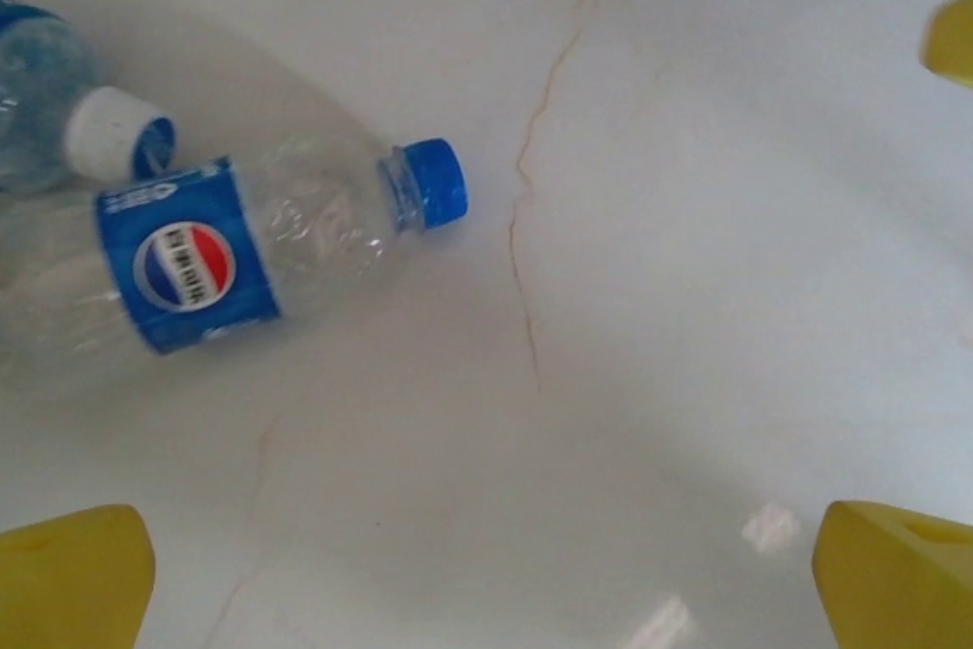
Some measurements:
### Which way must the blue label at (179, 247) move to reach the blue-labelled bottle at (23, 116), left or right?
Left

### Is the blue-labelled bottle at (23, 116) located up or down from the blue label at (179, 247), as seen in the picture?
Up

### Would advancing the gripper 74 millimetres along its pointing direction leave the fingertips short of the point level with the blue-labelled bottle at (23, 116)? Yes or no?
Yes

